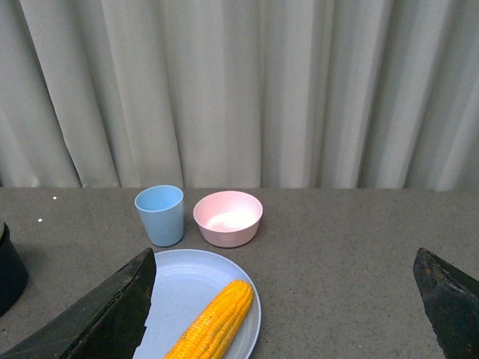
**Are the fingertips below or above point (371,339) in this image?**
The fingertips appear above point (371,339) in the image.

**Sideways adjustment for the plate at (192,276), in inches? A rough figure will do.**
Just about 4 inches left.

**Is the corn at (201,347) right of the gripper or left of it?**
Easy: left.

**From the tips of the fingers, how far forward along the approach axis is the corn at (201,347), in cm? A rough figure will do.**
It's 12 centimeters.

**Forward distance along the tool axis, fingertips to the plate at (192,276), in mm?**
Roughly 263 millimeters ahead of the tips.

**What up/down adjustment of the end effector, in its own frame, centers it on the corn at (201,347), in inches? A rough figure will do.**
It's 9 inches down in the gripper's frame.

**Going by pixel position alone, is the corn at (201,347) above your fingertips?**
No.

